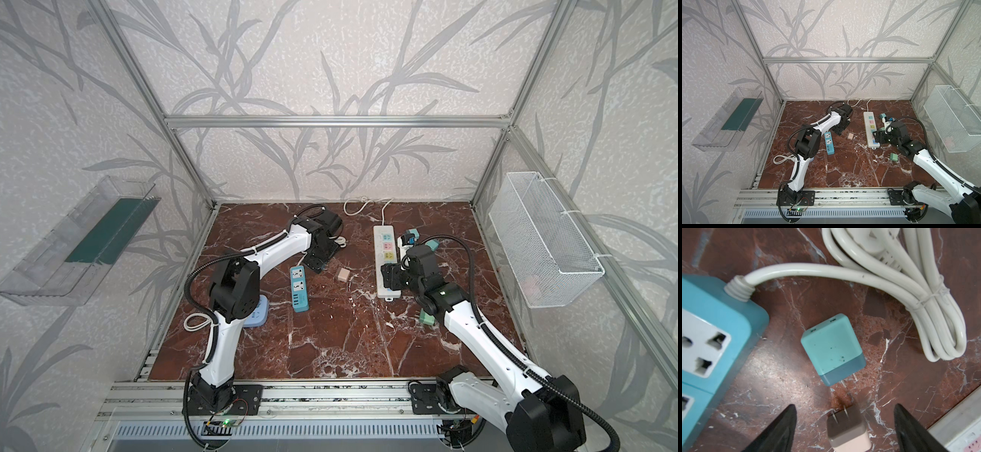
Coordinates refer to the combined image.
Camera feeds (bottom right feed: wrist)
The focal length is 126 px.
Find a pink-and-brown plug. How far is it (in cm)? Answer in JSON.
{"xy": [847, 431], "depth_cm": 13.1}
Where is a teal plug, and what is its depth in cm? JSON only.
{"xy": [832, 348], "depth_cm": 9.8}
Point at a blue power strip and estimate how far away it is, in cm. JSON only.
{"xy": [705, 344], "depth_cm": 7.6}
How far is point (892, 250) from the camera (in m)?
0.081
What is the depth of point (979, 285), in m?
0.141
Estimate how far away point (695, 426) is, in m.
0.095
